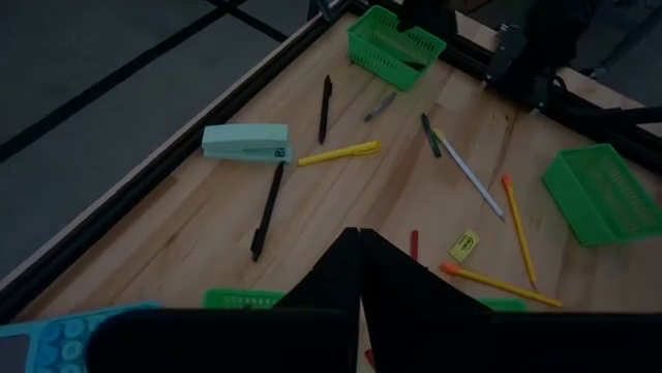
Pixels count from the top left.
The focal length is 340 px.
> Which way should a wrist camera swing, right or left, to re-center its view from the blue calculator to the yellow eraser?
right
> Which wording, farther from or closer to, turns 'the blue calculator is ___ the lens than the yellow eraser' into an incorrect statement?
farther from
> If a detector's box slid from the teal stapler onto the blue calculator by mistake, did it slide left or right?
left
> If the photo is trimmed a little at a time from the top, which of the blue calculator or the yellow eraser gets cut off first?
the yellow eraser
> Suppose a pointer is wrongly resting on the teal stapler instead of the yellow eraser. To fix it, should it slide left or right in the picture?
right
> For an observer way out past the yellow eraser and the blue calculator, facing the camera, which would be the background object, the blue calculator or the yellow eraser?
the blue calculator
